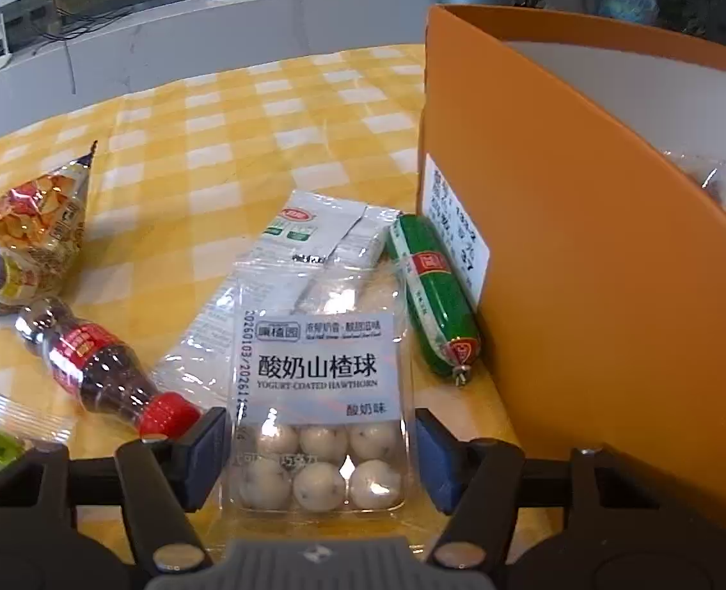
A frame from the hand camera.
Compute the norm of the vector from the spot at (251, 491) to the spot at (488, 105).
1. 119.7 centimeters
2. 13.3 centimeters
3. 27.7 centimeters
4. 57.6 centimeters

2

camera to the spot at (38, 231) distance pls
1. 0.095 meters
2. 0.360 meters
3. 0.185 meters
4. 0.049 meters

3

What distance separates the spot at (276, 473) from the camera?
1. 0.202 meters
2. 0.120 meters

2

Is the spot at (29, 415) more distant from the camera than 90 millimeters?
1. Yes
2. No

1

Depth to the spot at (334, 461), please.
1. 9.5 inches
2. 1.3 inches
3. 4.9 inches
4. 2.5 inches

3

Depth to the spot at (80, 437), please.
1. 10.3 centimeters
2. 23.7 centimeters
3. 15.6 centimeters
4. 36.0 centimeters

3

